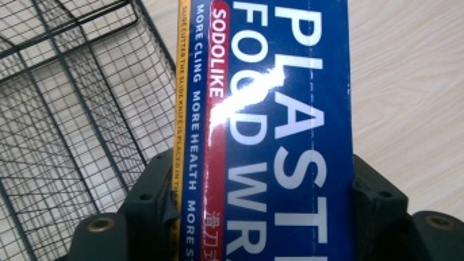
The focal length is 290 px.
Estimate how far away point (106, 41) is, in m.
0.35
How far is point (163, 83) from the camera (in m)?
0.36
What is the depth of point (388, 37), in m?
0.39
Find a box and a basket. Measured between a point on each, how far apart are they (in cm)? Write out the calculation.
Box: at (263, 172), depth ≈ 8.1 cm
Basket: at (81, 33), depth ≈ 34.9 cm
Offset in the image plane ≈ 23.4 cm
Depth offset = 34.9 − 8.1 = 26.8 cm
Total distance = √(offset in the image plane² + depth offset²) = √(23.4² + 26.8²) = 35.6 cm
